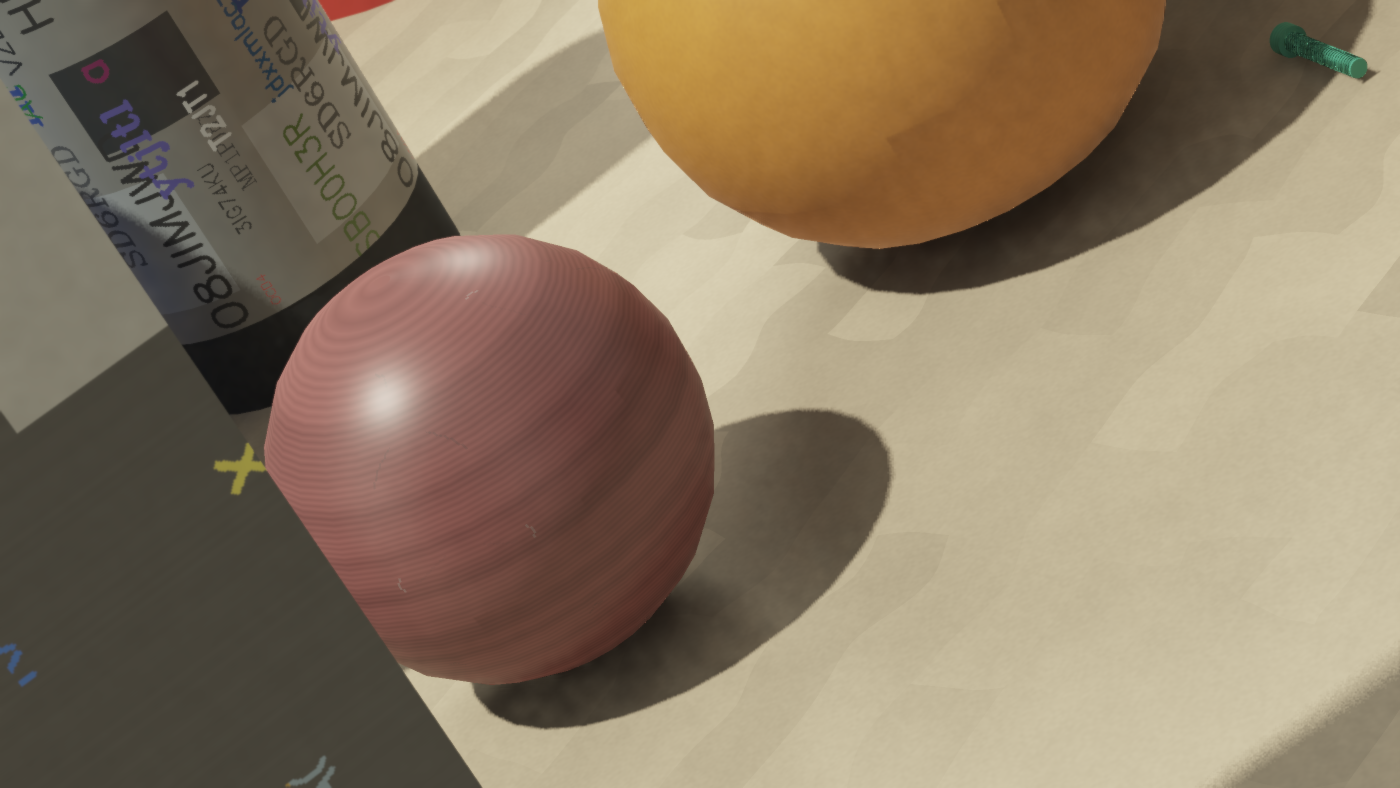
**Question:** Check if the bolt at (1315, 50) is closer to camera than the ball at (496, 455). Return JSON.
**Answer:** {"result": false}

**Question:** Range to the point at (407, 227), in inches? Return JSON.
**Answer:** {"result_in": 20.1}

**Question:** The point at (1386, 558) and the point at (76, 502): which of them is farther from the lens? Return JSON.
**Answer:** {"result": "point at (1386, 558)"}

**Question:** What's the range from the camera to the point at (258, 275), in inches? Return JSON.
**Answer:** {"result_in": 19.6}

**Question:** Of the two, the point at (354, 472) and the point at (278, 373), which is closest to the camera? Return JSON.
**Answer:** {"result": "point at (354, 472)"}

**Question:** What's the camera's distance to the point at (918, 85), in inches? Return JSON.
**Answer:** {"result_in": 16.0}

**Question:** What's the length of the vector from the bolt at (1315, 50) to the point at (918, 85), in inches? Return JSON.
**Answer:** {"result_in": 2.5}

**Question:** Measure the straight-line distance from the ball at (496, 455) to the point at (258, 275). Measure in inches. Return JSON.
**Answer:** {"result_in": 5.5}

